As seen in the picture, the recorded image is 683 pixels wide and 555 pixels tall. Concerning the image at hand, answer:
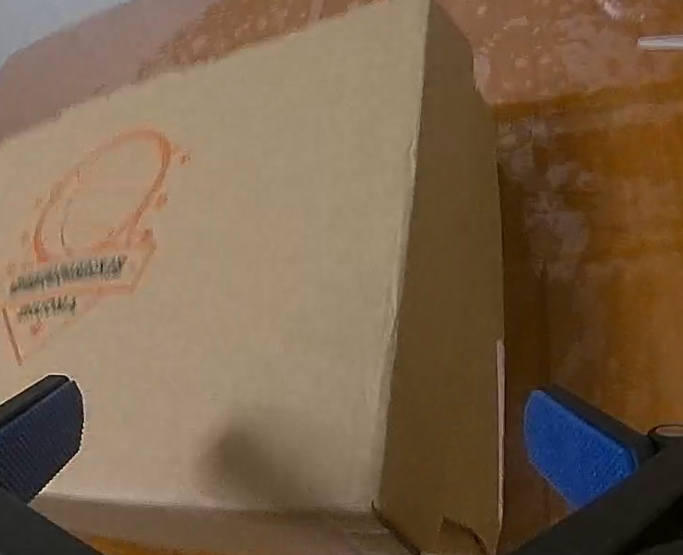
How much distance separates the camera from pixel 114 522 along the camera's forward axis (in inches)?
7.89

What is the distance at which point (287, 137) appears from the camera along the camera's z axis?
0.252 meters

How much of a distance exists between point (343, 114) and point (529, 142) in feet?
0.488

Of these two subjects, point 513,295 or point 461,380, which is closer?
point 461,380

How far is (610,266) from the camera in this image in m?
0.299

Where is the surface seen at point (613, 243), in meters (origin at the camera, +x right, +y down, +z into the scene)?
(0.126, -0.014, 0.304)

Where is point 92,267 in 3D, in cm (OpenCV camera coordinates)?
(-9.8, -0.3, 26.2)

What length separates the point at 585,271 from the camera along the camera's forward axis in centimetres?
30.3

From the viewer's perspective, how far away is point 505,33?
413 millimetres

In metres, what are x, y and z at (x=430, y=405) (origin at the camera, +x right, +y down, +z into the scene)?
(0.026, 0.037, 0.196)

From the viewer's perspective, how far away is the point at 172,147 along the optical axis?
0.287 metres

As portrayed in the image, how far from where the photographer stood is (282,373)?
187mm

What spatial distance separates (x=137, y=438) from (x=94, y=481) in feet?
0.061

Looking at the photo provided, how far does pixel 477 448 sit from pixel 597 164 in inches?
7.00

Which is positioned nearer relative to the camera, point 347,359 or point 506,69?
point 347,359

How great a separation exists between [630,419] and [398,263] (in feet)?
0.429

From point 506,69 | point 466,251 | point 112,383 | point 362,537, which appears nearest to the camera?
point 362,537

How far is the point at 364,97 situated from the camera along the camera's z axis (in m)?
0.251

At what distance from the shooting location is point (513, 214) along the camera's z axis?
1.106 ft

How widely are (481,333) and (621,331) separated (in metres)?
0.078

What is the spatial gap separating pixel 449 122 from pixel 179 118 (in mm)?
121

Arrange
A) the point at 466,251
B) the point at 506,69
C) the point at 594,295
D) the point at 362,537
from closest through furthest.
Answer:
the point at 362,537 → the point at 466,251 → the point at 594,295 → the point at 506,69
